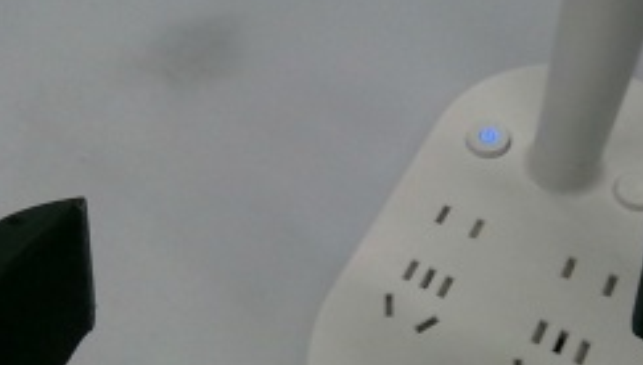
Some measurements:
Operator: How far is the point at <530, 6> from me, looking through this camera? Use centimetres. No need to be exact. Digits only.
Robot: 28
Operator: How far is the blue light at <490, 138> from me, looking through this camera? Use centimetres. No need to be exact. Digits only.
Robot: 21
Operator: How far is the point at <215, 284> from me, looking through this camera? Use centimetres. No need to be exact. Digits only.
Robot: 24
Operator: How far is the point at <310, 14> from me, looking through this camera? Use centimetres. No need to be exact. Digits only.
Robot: 31
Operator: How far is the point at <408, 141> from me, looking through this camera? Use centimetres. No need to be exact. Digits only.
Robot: 26
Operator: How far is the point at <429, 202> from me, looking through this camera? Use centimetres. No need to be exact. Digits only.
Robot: 21
